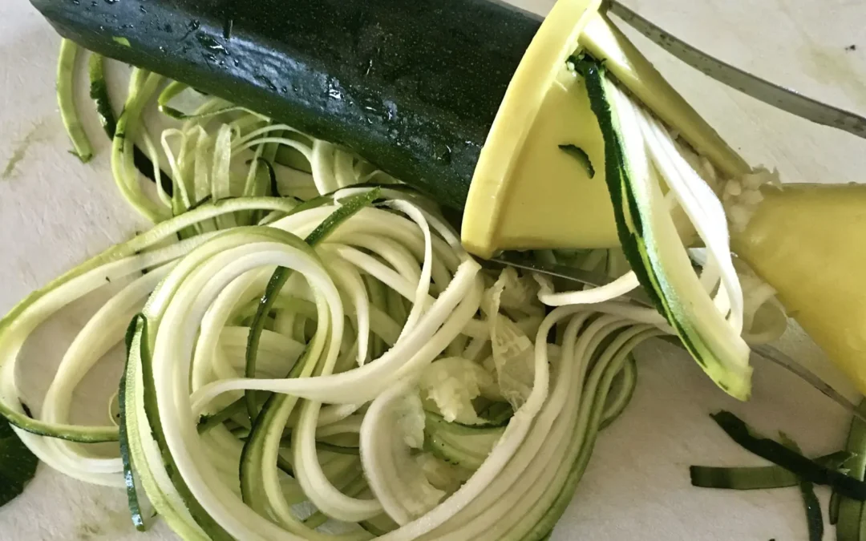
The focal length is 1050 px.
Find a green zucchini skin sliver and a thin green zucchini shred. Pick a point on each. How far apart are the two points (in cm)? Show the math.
Green zucchini skin sliver: pixel (756, 475), depth ≈ 27.4 cm
Thin green zucchini shred: pixel (640, 229), depth ≈ 21.4 cm
Gap across the image ≈ 7.5 cm
Depth gap = 27.4 − 21.4 = 6.0 cm
Total distance = √(gap across the image² + depth gap²) = √(7.5² + 6.0²) = 9.6 cm
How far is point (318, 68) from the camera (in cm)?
27.1
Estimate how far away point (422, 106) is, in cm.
26.1
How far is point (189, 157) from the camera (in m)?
0.314
